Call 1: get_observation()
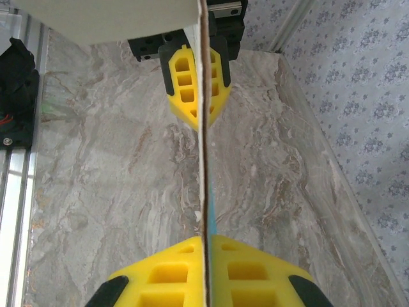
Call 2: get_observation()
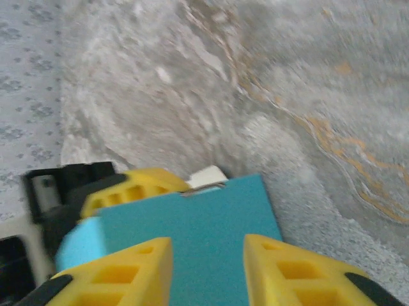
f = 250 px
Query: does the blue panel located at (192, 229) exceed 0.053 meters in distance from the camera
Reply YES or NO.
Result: YES
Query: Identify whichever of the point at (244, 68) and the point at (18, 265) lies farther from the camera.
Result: the point at (244, 68)
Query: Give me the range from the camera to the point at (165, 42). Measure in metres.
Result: 0.289 meters
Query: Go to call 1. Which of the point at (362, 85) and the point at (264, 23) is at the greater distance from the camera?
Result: the point at (264, 23)
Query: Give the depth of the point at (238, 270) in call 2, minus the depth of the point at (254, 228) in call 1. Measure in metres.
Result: -0.397 meters
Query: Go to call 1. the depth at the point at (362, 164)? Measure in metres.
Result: 0.645 meters
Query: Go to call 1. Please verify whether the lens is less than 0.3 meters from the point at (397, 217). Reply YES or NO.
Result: NO
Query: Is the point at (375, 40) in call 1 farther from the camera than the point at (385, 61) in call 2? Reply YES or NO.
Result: YES
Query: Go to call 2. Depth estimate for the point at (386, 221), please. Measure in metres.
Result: 0.143 meters
